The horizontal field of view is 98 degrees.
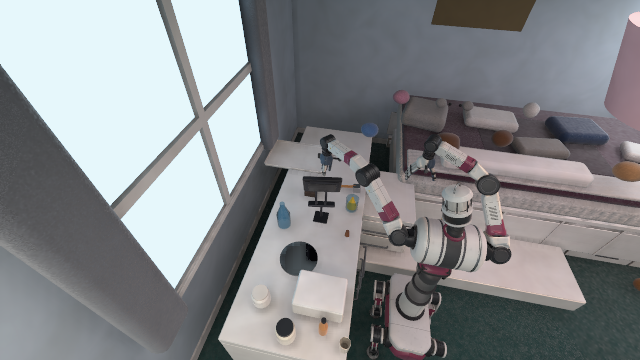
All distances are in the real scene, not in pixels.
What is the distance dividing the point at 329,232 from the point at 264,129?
106.3 centimetres

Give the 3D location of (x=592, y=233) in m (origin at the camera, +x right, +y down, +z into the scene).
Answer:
(2.428, 0.477, 2.518)

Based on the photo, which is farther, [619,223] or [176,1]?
[619,223]

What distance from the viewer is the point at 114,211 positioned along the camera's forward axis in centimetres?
101.0

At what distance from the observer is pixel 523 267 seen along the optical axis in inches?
99.86

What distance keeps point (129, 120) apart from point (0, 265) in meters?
0.598

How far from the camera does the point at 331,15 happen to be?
314.3 cm

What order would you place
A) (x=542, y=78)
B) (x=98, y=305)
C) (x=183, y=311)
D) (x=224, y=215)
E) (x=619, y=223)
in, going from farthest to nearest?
(x=542, y=78)
(x=619, y=223)
(x=224, y=215)
(x=183, y=311)
(x=98, y=305)

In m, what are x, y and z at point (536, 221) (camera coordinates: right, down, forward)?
(1.955, 0.375, 2.551)

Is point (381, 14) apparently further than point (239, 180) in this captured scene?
Yes

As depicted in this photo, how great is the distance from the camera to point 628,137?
2.945 meters

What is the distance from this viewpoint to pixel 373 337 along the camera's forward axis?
6.123 ft

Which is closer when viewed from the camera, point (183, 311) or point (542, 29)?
point (183, 311)

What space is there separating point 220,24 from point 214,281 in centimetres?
187.3

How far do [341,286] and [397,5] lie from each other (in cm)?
285.5

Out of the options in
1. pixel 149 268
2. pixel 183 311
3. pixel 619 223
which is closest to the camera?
pixel 149 268

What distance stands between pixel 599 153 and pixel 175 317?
380.5 cm

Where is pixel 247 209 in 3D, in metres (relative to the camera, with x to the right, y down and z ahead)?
(-0.713, 0.290, 2.779)

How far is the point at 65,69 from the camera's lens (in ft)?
2.816

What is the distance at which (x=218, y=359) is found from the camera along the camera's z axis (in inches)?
85.85

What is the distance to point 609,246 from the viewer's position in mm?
2585

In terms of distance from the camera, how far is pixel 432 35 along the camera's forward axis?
3.082 meters

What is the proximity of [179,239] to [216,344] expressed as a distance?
46.88 inches
